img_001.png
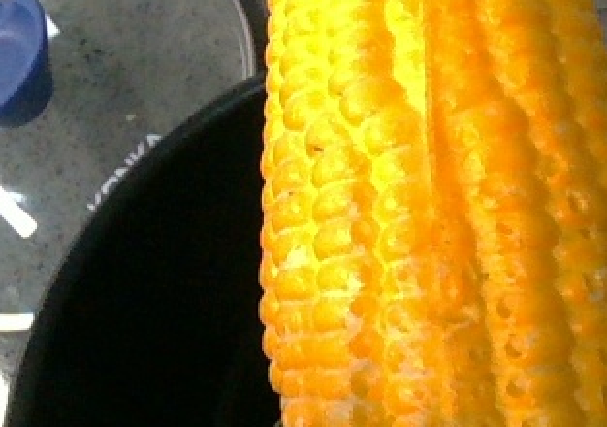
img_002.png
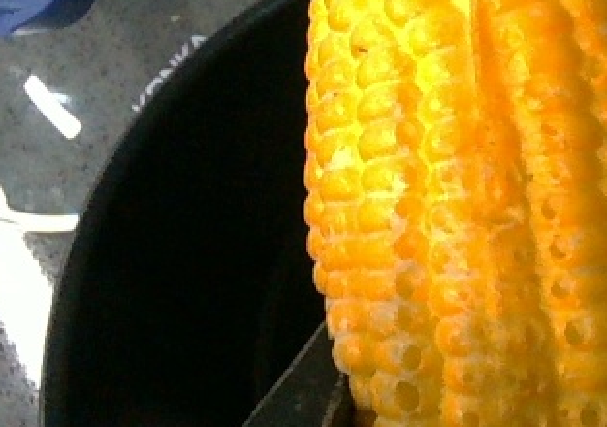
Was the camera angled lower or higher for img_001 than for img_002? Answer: higher
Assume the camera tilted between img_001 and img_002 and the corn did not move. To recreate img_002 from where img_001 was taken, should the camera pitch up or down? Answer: down
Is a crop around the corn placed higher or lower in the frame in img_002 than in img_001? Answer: higher
